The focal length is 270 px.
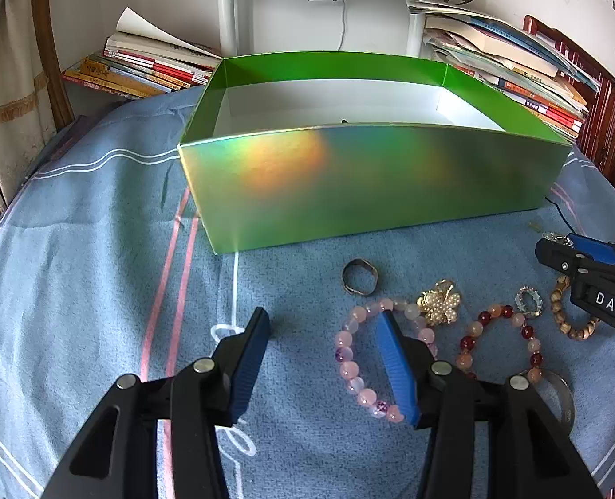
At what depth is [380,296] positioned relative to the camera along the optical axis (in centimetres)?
14.1

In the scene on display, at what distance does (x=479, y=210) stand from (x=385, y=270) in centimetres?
9.4

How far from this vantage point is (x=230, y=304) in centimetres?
13.9

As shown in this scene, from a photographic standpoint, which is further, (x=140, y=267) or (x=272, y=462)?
(x=140, y=267)

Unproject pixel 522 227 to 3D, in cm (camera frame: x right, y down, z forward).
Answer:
(17.8, -1.8, 17.5)

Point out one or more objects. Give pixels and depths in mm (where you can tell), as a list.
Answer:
- red-and-orange bead bracelet [499,337]
- pink bead bracelet [344,355]
- green box [366,182]: 134 mm
- dark ring [359,278]
- gold flower brooch [439,304]: 123 mm

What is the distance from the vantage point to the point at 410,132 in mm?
113

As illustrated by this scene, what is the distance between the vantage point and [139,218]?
18.0 cm

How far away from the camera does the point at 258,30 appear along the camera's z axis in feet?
1.360

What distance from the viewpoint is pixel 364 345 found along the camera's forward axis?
124mm

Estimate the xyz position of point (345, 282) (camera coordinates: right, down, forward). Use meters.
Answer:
(0.020, 0.018, 0.146)

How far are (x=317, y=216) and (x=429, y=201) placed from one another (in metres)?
0.070

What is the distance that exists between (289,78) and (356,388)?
294 mm

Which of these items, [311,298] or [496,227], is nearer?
[311,298]

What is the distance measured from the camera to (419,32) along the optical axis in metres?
0.356

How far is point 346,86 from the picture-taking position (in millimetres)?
274

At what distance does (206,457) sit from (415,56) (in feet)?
1.953

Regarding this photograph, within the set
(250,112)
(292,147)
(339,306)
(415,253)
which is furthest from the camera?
(250,112)
